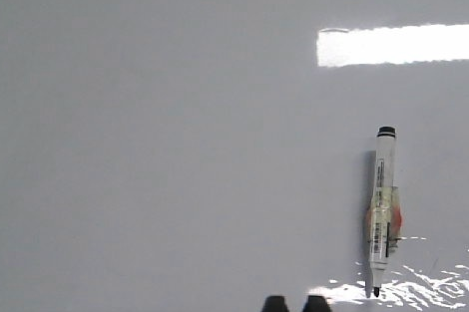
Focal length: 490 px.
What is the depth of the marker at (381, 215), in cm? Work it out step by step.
Physical span ≈ 13.5 cm
Edge pixels: (378, 295), (385, 127)
Apparent span = √((385 - 378)² + (295 - 127)²) = 168 px
Depth = focal length · physical span / apparent span = 490 · 13.5 / 168 = 39.4 cm
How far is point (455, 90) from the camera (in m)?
0.444
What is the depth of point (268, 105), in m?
0.434
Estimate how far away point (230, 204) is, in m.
0.411
